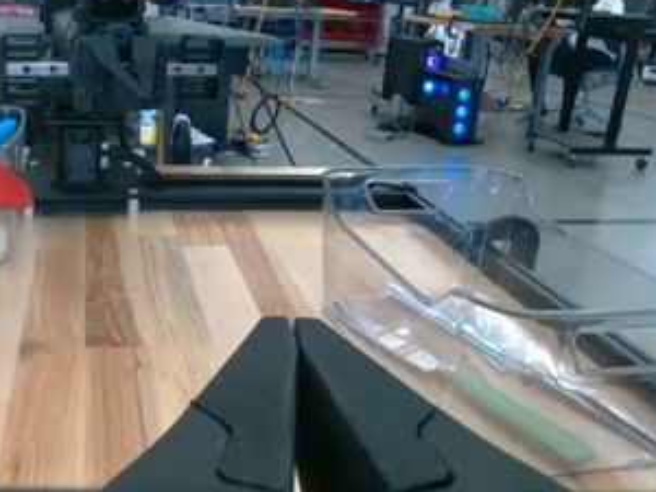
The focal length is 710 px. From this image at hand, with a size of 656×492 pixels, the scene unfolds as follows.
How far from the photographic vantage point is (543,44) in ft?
15.771

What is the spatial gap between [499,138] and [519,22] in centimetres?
79.1

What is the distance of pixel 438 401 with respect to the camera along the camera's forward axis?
1.515 ft

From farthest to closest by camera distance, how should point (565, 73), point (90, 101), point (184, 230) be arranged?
1. point (565, 73)
2. point (184, 230)
3. point (90, 101)

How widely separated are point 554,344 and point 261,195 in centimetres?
36.0

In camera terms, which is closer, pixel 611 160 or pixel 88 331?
pixel 88 331

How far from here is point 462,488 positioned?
0.059 metres

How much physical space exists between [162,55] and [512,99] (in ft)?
17.456

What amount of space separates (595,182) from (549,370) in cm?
419.3

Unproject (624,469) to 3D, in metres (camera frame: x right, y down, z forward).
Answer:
(0.162, 0.124, 0.424)

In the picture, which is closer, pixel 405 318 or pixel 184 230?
pixel 405 318

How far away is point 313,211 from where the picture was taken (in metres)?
0.801

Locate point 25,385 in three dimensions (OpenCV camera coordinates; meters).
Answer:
(-0.184, 0.086, 0.413)

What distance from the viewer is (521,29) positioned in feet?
15.511

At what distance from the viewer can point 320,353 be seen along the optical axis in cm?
8.8

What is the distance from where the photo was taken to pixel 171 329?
1.656 ft

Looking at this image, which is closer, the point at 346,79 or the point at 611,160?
the point at 611,160

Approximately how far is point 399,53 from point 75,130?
15.734 feet

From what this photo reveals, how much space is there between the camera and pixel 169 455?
62 mm

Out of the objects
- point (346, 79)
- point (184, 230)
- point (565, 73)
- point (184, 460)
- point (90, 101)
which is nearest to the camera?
point (184, 460)

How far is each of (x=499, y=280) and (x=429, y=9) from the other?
498.2 centimetres

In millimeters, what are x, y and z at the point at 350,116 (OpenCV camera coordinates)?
(153, -973, 5394)

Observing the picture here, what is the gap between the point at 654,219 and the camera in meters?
3.863
